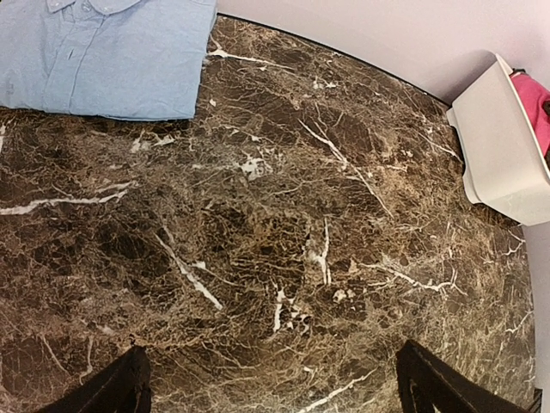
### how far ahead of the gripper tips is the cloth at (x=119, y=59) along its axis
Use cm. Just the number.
21.3

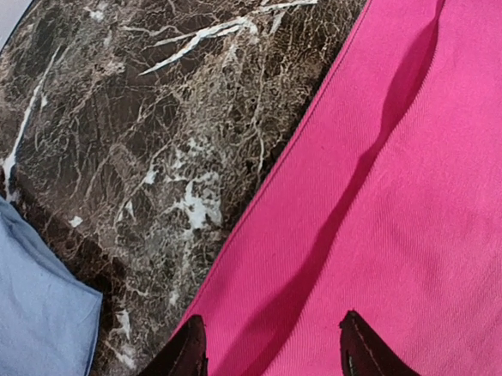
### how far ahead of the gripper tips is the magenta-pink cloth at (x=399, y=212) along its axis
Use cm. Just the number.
7.4

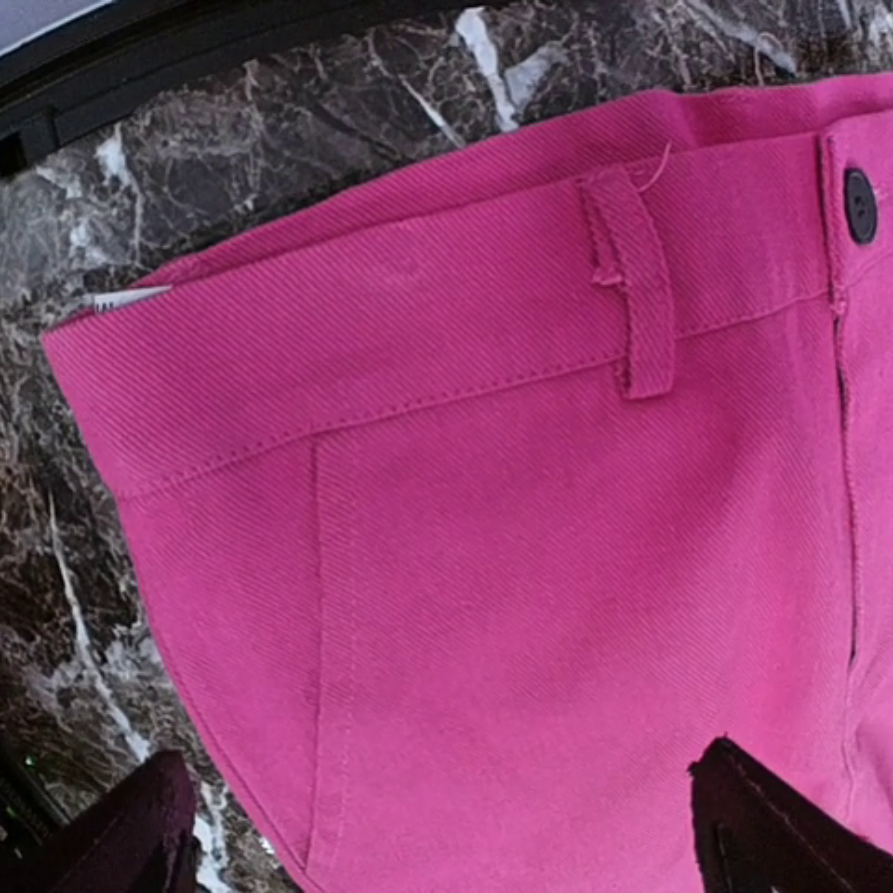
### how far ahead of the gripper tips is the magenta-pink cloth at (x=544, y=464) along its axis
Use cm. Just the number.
6.9

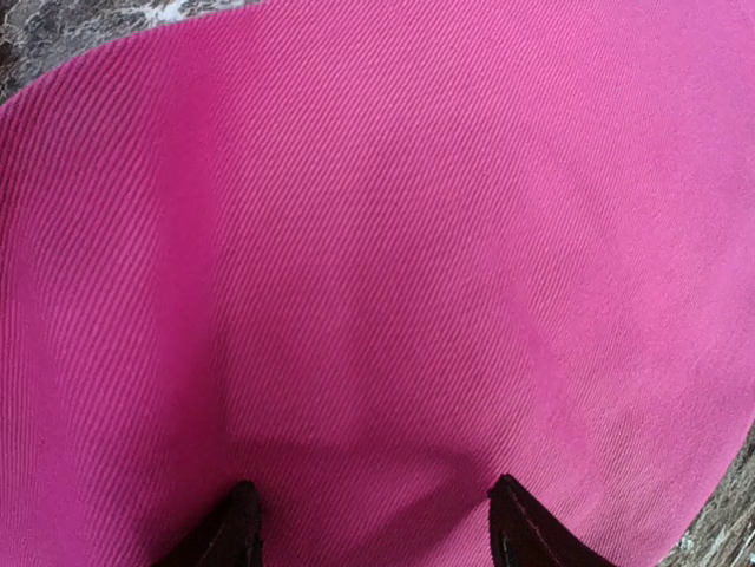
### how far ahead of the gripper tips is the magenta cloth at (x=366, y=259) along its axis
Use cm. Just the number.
2.9

